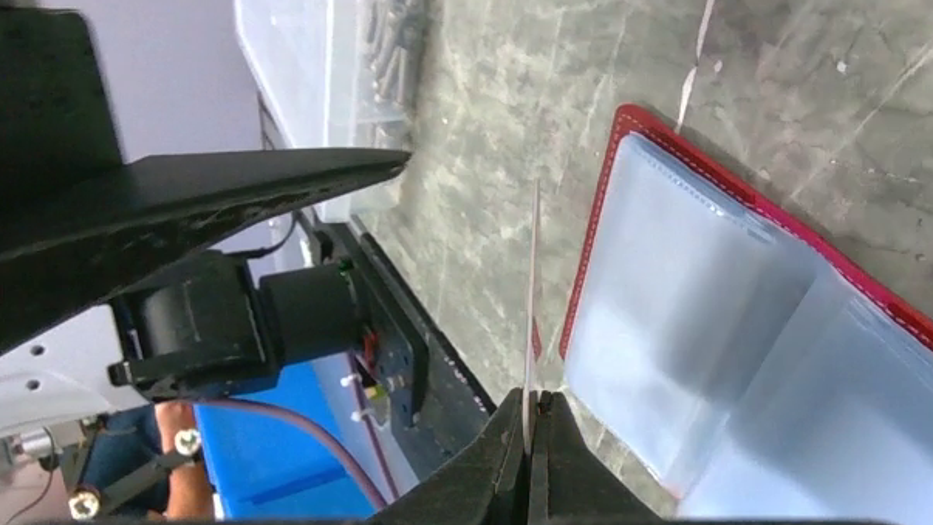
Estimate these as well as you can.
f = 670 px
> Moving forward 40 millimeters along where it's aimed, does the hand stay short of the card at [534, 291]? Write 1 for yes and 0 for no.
1
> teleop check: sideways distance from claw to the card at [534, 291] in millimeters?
6 millimeters to the left
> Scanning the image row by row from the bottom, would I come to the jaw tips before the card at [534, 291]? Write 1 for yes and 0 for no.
1
